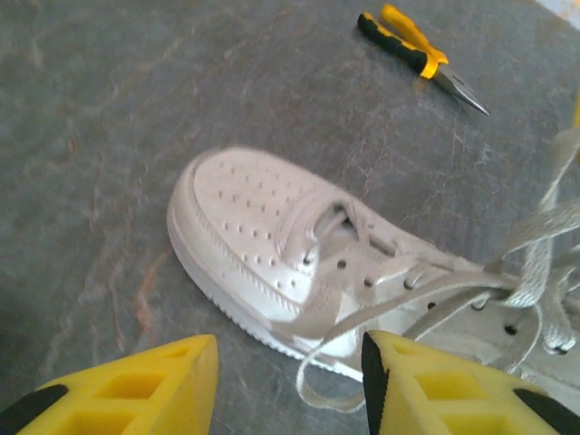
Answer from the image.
Lowering the maximum range of a depth filter until one of the pliers at (430, 62) or the white sneaker at (294, 258) is dropped, which goes first? The pliers
If objects are stored in an array ordered by image column, with index 0 at the left, which gets the last index: the pliers at (430, 62) or the white sneaker at (294, 258)? The pliers
Turned upside down by a half turn, would the image show the pliers at (430, 62) in its left half? Yes
